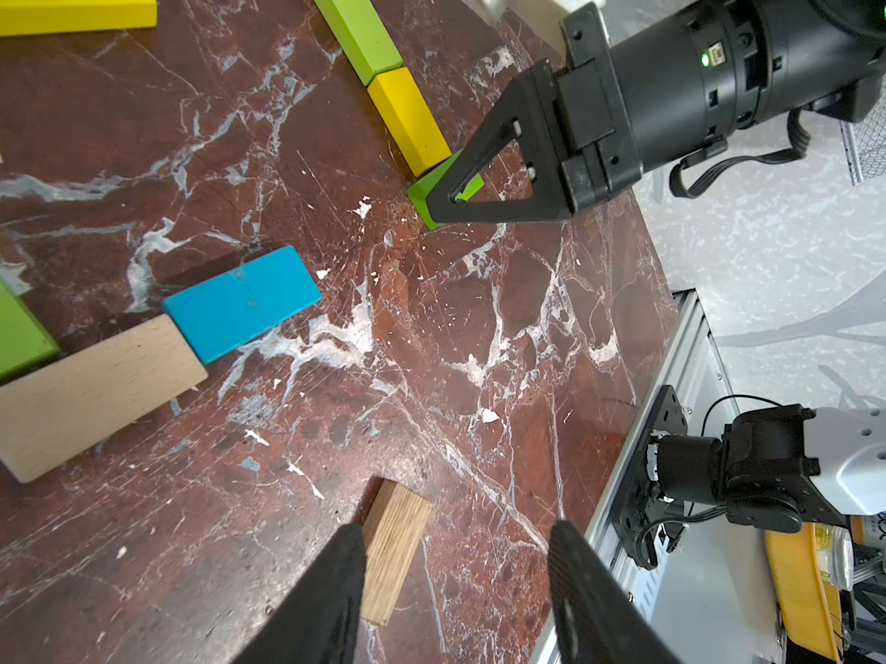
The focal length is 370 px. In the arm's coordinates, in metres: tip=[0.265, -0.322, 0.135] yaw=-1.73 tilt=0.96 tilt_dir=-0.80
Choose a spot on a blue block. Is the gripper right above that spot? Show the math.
Blue block: pixel (241, 301)
Where the gripper would land: (299, 487)
Error right in the image ≈ -0.038 m
Error up in the image ≈ 0.079 m
Image right, in the arm's axes = (cos(yaw), sin(yaw)) = (cos(-1.73), sin(-1.73)) = (-0.159, -0.987)
Image up, in the arm's axes = (-sin(yaw), cos(yaw)) = (0.987, -0.159)
Move = error right × image right + error up × image up = -0.038 × (-0.159, -0.987) + 0.079 × (0.987, -0.159) = (0.084, 0.025) m
New position = tip + move = (0.265, -0.322) + (0.084, 0.025) = (0.349, -0.297) m
Distance to move = √(0.084² + 0.025²) = 0.088 m
Lined up (within 0.02 m)? 0.088 ≥ 0.02, so no
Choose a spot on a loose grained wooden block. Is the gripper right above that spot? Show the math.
Loose grained wooden block: pixel (393, 553)
Where the gripper would land: (299, 487)
Error right in the image ≈ 0.048 m
Error up in the image ≈ -0.034 m
Image right, in the arm's axes = (cos(yaw), sin(yaw)) = (cos(-1.73), sin(-1.73)) = (-0.159, -0.987)
Image up, in the arm's axes = (-sin(yaw), cos(yaw)) = (0.987, -0.159)
Move = error right × image right + error up × image up = 0.048 × (-0.159, -0.987) + (-0.034) × (0.987, -0.159) = (-0.041, -0.042) m
New position = tip + move = (0.265, -0.322) + (-0.041, -0.042) = (0.224, -0.364) m
Distance to move = √((-0.041)² + (-0.042)²) = 0.059 m
Lined up (within 0.02 m)? 0.059 ≥ 0.02, so no
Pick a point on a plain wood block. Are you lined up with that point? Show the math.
Plain wood block: pixel (83, 396)
Where the gripper would land: (299, 487)
Error right in the image ≈ -0.083 m
Error up in the image ≈ 0.037 m
Image right, in the arm's axes = (cos(yaw), sin(yaw)) = (cos(-1.73), sin(-1.73)) = (-0.159, -0.987)
Image up, in the arm's axes = (-sin(yaw), cos(yaw)) = (0.987, -0.159)
Move = error right × image right + error up × image up = -0.083 × (-0.159, -0.987) + 0.037 × (0.987, -0.159) = (0.050, 0.076) m
New position = tip + move = (0.265, -0.322) + (0.050, 0.076) = (0.315, -0.246) m
Distance to move = √(0.050² + 0.076²) = 0.091 m
Lined up (within 0.02 m)? 0.091 ≥ 0.02, so no
